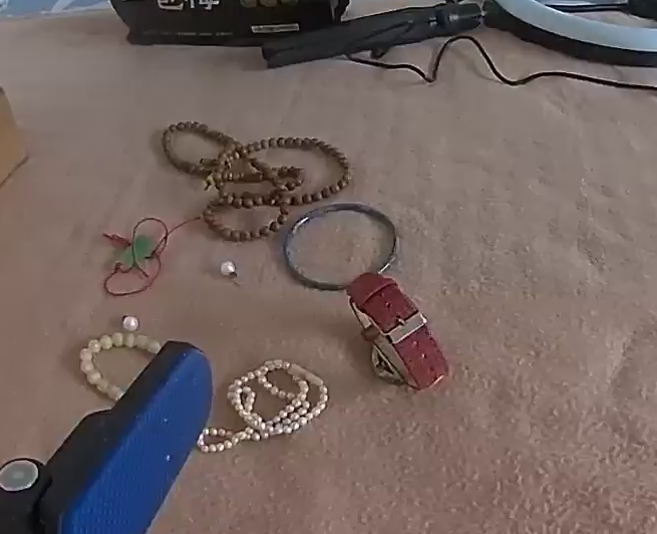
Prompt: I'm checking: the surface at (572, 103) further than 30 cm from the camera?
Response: Yes

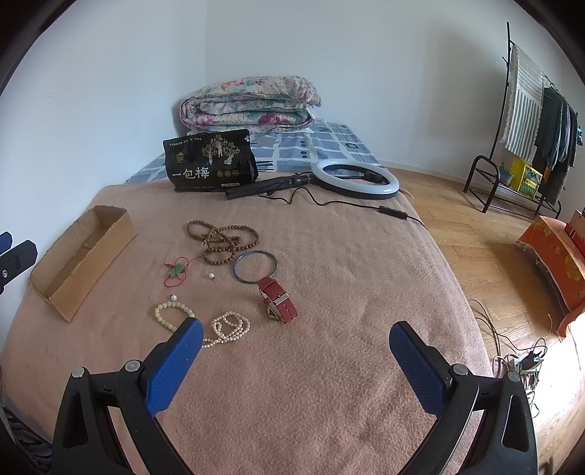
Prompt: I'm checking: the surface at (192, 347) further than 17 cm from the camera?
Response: No

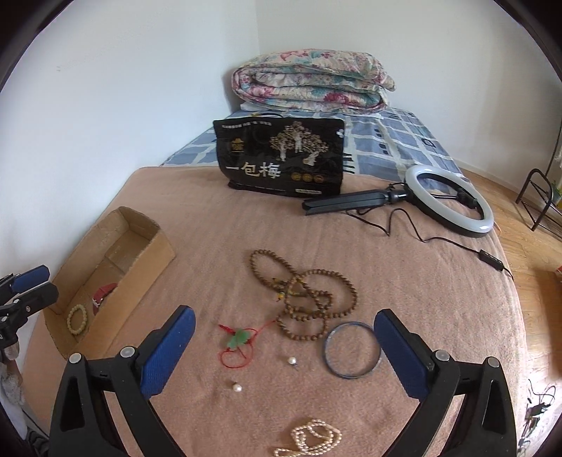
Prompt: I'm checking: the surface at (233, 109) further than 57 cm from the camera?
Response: Yes

